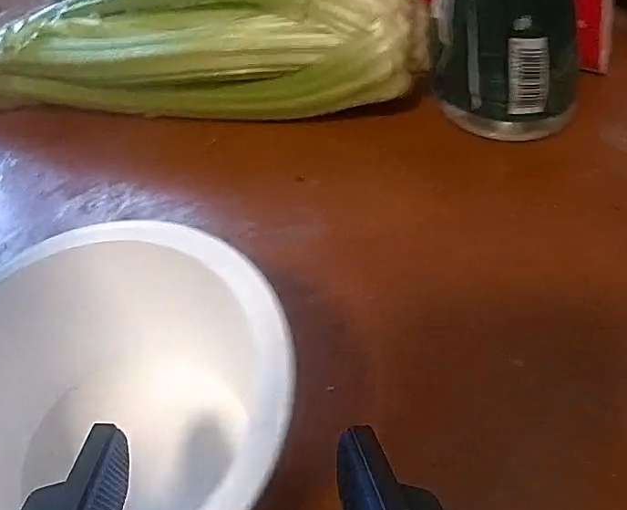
* **estimated 3D distance, the bowl at (112, 363) to pixel (519, 33):** 189 millimetres
* **estimated depth of pixel (205, 476):** 143 millimetres
* **the bowl at (112, 363) depth value:** 161 millimetres
* **camera range gap pixel (375, 360) over pixel (603, 451):** 33 millimetres
